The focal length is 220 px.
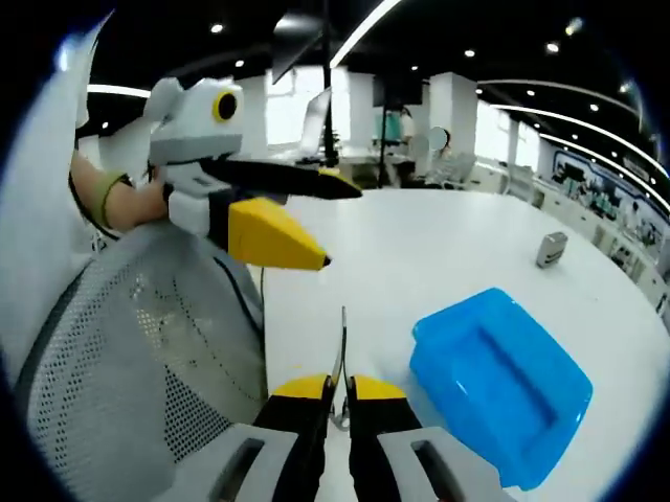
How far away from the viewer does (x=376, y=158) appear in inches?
72.47

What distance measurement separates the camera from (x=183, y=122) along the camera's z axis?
97 millimetres

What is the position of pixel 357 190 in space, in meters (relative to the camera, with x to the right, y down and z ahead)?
(0.018, -0.071, 0.195)

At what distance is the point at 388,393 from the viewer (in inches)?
3.19

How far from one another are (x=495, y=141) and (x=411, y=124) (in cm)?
373.2

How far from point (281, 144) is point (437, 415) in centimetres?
418.8

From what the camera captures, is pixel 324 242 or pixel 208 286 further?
pixel 324 242

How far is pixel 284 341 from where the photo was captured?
21.1 cm

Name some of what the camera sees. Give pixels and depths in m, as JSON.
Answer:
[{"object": "container", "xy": [497, 382], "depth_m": 0.146}]

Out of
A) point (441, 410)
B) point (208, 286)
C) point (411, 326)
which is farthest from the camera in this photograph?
point (411, 326)

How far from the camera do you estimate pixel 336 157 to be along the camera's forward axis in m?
0.789

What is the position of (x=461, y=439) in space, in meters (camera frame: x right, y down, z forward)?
(0.094, 0.131, 0.110)

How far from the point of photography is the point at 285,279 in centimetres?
29.6

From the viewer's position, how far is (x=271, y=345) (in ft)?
0.673

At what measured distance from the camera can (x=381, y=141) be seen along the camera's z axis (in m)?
1.550

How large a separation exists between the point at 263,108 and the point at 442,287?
4.186 m

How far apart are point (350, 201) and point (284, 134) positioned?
3667 mm

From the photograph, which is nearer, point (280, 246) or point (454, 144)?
point (280, 246)
